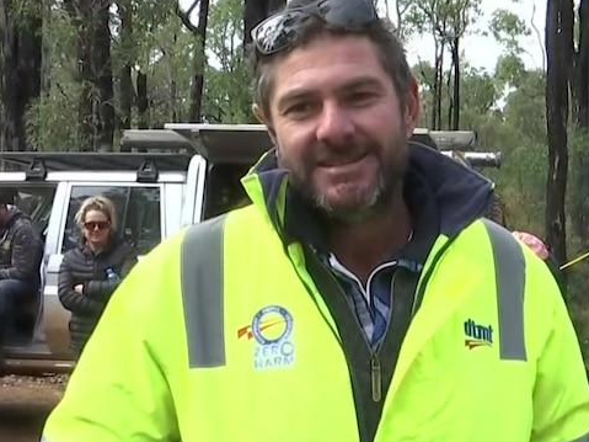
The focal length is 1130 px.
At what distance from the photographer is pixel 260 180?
204cm

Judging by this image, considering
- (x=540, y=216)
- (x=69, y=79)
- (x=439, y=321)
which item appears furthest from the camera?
(x=540, y=216)

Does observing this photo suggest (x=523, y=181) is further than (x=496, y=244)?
Yes

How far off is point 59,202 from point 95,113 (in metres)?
7.22

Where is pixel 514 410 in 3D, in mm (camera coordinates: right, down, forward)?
(368, 317, 1877)

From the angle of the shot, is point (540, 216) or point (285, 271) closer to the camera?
point (285, 271)

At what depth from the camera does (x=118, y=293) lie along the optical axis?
1965 mm

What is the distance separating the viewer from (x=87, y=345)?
1.97 meters

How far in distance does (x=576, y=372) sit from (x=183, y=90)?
30.0m

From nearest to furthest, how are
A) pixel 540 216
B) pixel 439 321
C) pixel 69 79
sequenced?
pixel 439 321
pixel 69 79
pixel 540 216

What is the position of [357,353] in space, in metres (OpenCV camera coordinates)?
(0.10, 0.22, 1.84)

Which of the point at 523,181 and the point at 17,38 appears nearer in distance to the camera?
the point at 17,38

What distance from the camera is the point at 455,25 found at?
1234 inches

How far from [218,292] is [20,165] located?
7530mm

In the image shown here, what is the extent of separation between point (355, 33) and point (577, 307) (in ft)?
49.0

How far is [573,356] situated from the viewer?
2.07 m

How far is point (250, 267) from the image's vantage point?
1.92 metres

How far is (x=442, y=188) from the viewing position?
2102 mm

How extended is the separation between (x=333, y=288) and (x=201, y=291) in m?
0.22

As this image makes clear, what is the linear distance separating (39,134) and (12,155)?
773cm

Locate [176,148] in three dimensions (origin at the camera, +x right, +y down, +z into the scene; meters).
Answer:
(-0.95, -0.59, 9.27)

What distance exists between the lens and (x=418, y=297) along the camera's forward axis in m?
1.91

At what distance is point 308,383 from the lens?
179 centimetres
